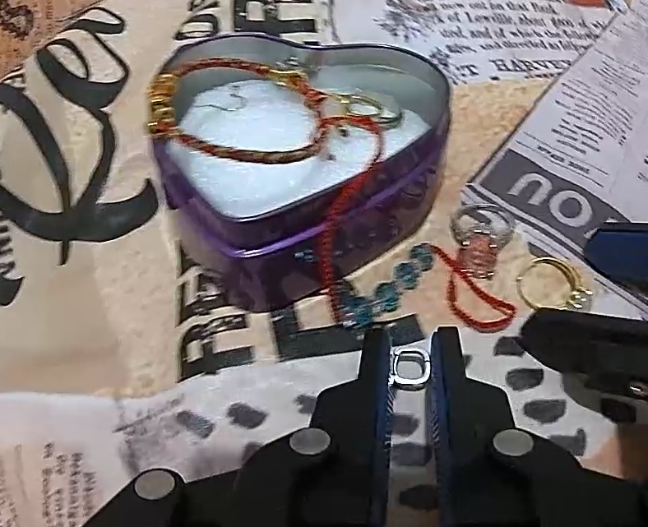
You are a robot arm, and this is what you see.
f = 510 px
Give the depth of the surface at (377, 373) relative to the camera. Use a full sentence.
Along the camera's viewing axis, the surface at (377, 373) is 10.2 cm out.

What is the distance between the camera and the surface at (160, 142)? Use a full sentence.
The distance from the camera to the surface at (160, 142) is 13.0 cm.

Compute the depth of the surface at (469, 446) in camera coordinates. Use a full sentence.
The z-distance from the camera to the surface at (469, 446) is 8.1 cm.

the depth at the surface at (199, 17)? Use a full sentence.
The surface at (199, 17) appears at a camera distance of 21.2 cm.

